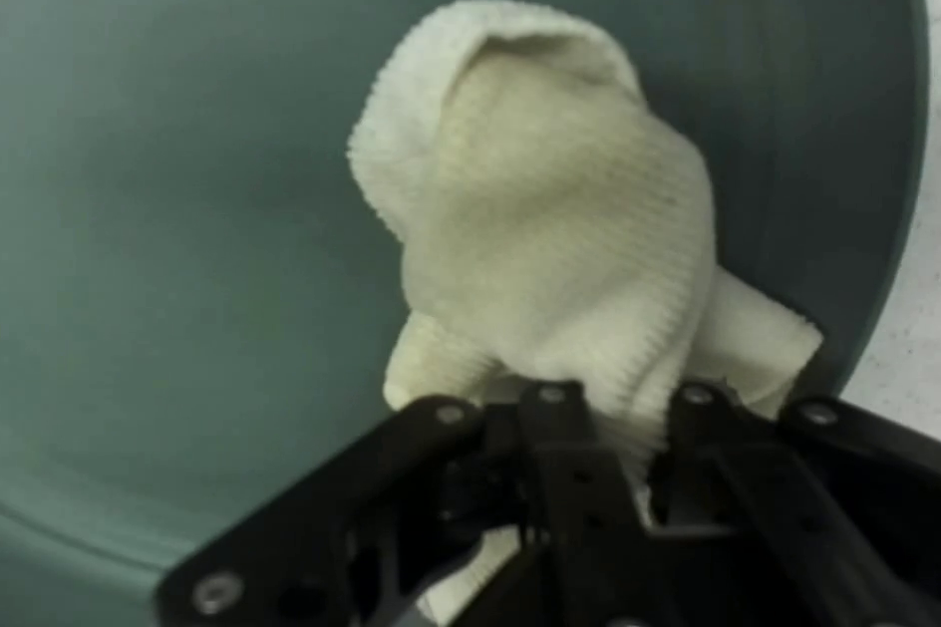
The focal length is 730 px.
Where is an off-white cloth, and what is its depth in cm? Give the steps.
Location: (534, 186)
Edges: (394, 51), (656, 447)
Apparent size = √((656 - 394)² + (447 - 51)²) = 475 px
True size ≈ 8.7 cm
Depth = focal length · true size / apparent size = 730 · 8.7 / 475 = 13.4 cm
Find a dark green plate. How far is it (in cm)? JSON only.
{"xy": [105, 309], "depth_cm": 17.5}
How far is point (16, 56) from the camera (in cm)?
14.7
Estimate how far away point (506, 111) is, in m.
0.131
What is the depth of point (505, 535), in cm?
13.0
